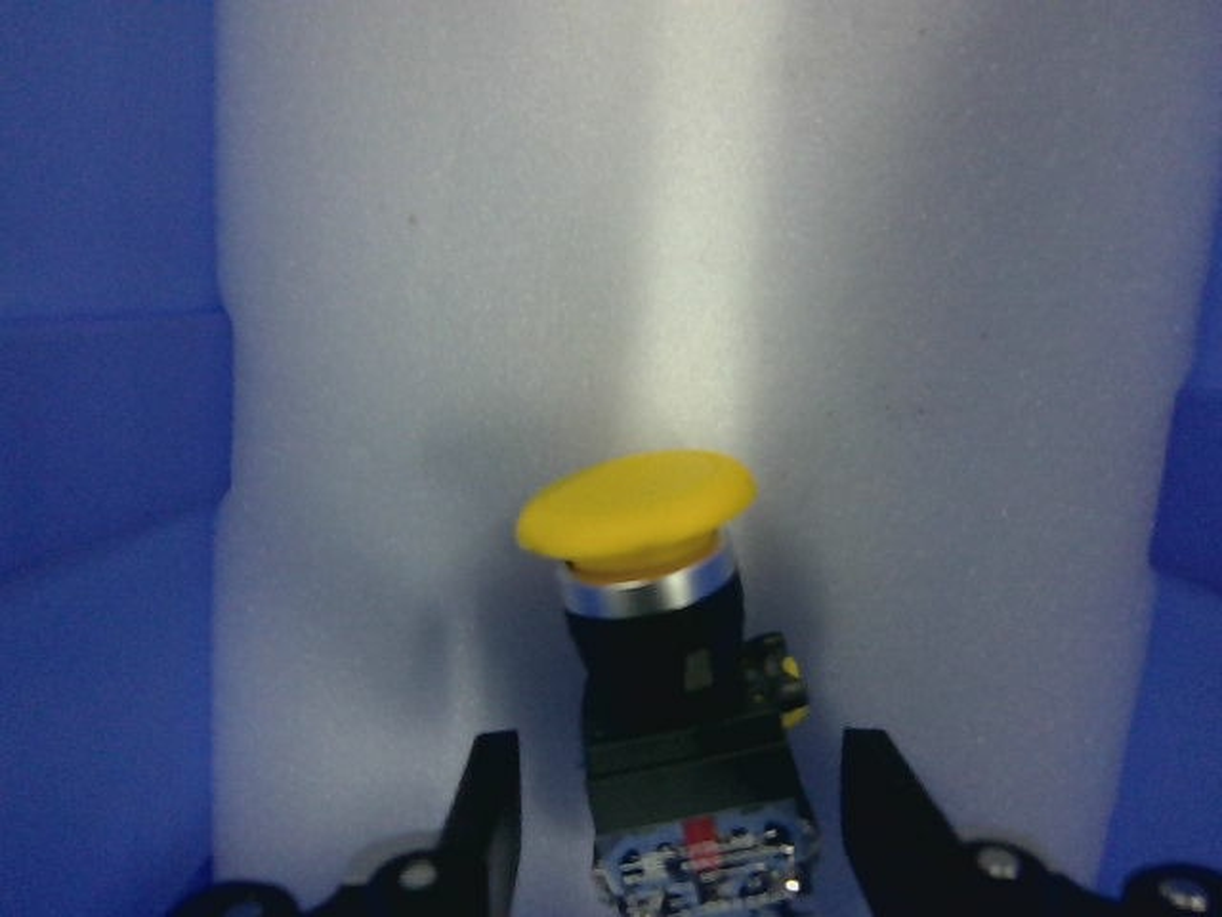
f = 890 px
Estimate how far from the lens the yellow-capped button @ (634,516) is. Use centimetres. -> About 13.7 centimetres.
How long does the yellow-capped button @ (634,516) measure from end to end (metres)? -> About 0.040 metres.
